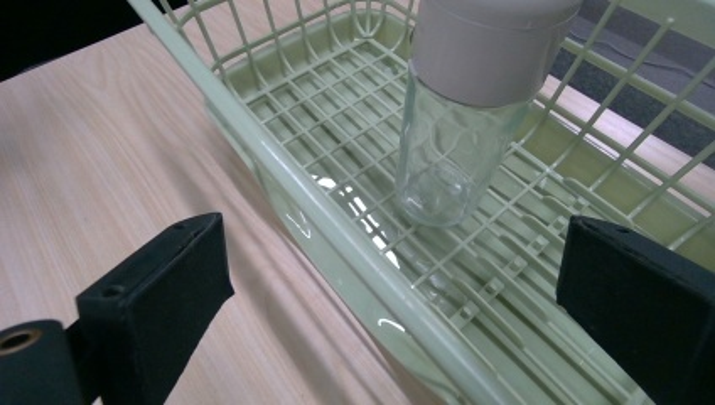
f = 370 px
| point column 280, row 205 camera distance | 27.5 cm. |
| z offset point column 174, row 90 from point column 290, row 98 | 4.9 cm. |
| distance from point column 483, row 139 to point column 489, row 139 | 0.3 cm. |
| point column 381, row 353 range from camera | 23.9 cm. |
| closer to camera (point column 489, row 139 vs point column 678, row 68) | Point column 489, row 139. |
